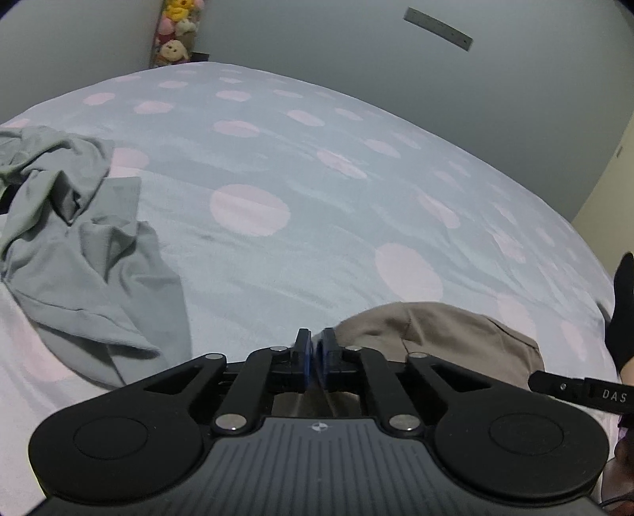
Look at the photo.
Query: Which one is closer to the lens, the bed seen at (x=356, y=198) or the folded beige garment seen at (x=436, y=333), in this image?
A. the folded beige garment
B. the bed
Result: A
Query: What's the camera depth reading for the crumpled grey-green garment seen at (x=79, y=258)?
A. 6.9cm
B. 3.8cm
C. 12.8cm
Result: C
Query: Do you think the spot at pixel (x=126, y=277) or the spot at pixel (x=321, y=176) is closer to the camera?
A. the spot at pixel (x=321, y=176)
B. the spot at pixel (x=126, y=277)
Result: B
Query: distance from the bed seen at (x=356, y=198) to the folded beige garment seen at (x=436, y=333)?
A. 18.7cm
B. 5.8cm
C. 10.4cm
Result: A
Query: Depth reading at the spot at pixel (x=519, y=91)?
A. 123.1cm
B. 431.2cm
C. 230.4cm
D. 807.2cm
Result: A
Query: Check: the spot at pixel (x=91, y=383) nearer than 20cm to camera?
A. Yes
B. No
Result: A
